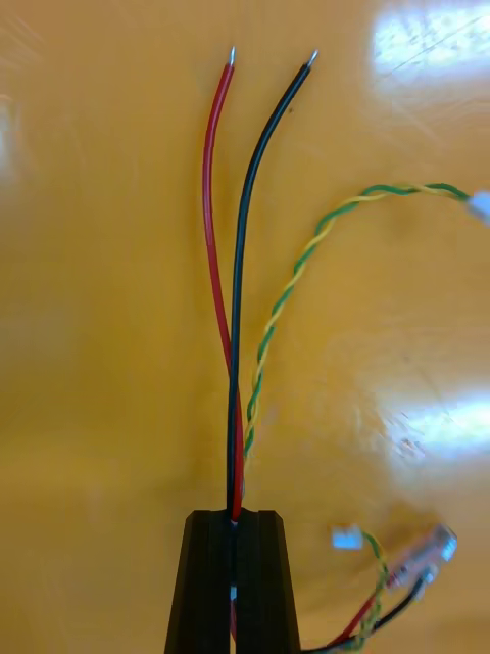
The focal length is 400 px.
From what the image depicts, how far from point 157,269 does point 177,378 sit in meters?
0.03

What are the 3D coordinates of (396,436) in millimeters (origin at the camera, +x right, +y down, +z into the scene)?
(46, 32, 116)

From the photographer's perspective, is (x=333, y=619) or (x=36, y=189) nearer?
(x=36, y=189)

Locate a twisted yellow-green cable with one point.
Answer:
(295, 276)

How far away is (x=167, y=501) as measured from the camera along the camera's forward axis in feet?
0.39

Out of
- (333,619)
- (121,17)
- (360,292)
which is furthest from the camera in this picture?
(333,619)

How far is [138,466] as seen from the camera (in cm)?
11.3

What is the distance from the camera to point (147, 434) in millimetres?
110

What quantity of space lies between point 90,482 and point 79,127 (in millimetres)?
92

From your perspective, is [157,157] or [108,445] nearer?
[157,157]

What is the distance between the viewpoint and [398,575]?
136 millimetres

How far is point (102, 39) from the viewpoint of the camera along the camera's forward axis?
0.08 metres

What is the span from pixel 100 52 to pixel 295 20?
0.128 feet

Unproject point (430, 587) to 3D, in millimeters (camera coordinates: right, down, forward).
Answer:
(68, 91, 140)

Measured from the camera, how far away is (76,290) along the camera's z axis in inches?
3.74

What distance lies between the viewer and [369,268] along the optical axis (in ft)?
0.32

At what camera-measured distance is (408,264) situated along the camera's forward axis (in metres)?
0.10

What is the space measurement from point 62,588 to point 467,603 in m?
0.14
